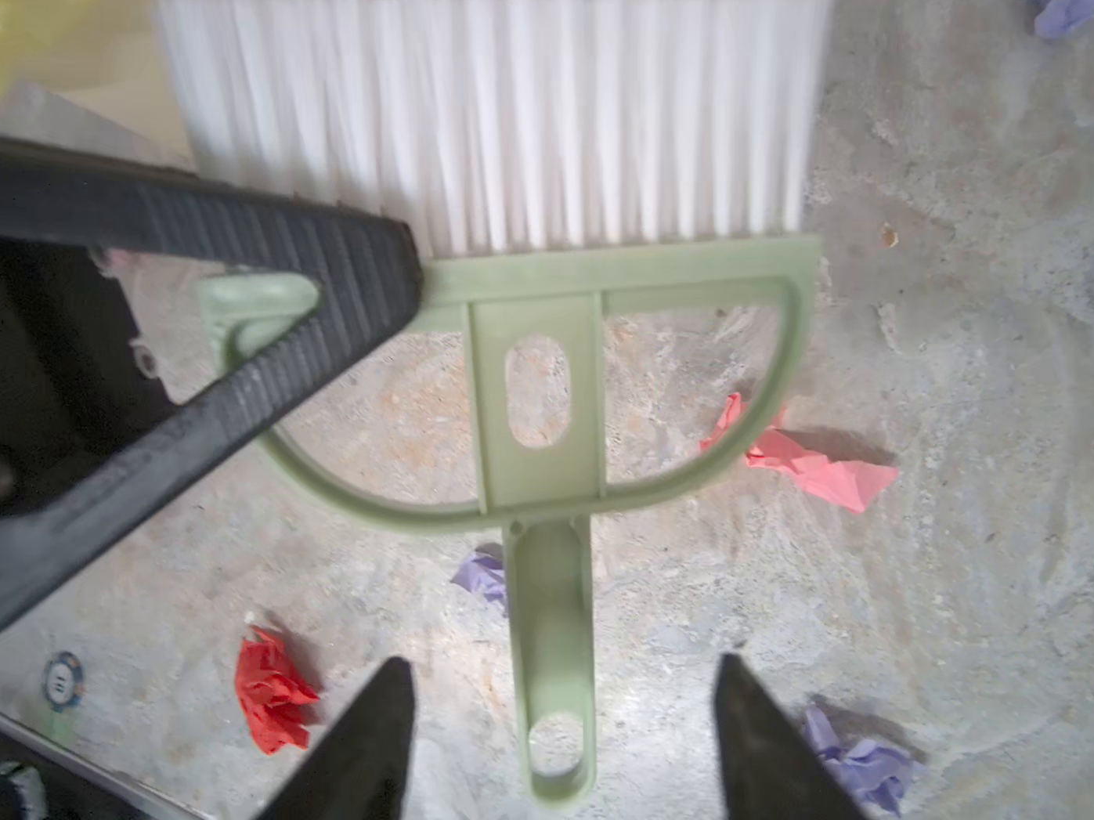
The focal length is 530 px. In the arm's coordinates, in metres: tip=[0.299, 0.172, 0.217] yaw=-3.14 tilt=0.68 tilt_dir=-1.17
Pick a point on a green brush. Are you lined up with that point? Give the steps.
Green brush: pixel (536, 319)
Where the gripper would land if it went straight down: (556, 673)
Offset right in the picture ≈ 0.003 m
Offset up in the picture ≈ 0.060 m
Picture right, in the arm's axes = (cos(yaw), sin(yaw)) = (cos(-3.14), sin(-3.14)) = (-1.000, -0.002)
Picture up, in the arm's axes = (-sin(yaw), cos(yaw)) = (0.002, -1.000)
Move = offset right × picture right + offset up × picture up = 0.003 × (-1.000, -0.002) + 0.060 × (0.002, -1.000) = (-0.003, -0.060) m
Target = tip + move = (0.299, 0.172) + (-0.003, -0.060) = (0.296, 0.112) m
Distance to move = √((-0.003)² + (-0.060)²) = 0.060 m
Lined up (within 0.02 m)? 0.060 ≥ 0.02, so no
